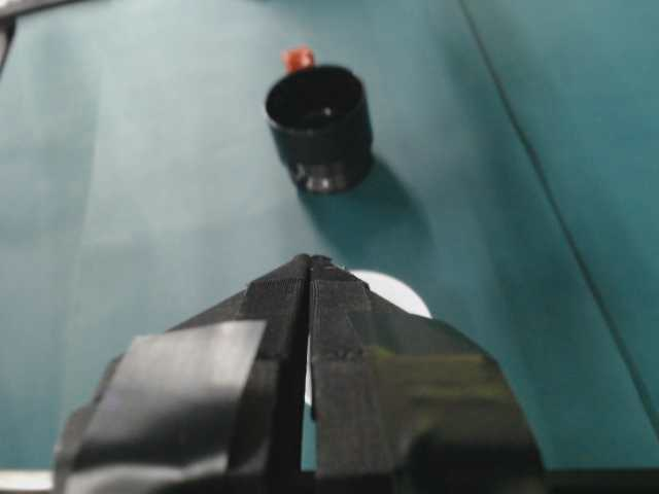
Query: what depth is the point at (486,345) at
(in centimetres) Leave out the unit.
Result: 37.6
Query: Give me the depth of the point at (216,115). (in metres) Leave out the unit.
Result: 0.548
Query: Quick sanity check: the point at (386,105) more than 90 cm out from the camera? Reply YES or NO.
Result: NO
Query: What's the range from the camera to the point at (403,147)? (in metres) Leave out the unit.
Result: 0.486
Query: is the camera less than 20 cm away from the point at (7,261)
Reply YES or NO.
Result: NO
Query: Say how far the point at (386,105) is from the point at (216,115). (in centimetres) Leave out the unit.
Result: 14.6
